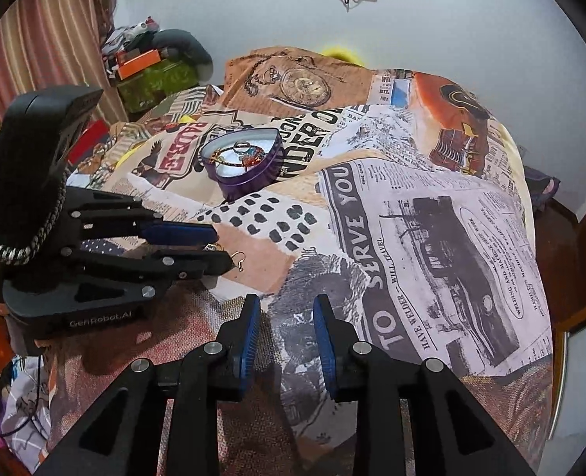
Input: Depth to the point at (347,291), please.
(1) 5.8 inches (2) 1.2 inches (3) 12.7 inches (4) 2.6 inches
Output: 1
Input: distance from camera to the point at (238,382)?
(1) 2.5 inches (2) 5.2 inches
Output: 1
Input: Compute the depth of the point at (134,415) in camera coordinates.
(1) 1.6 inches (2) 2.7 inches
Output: 1
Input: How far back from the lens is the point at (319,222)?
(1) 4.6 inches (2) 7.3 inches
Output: 2
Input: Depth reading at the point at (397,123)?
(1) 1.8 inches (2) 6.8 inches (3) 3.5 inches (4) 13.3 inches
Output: 4
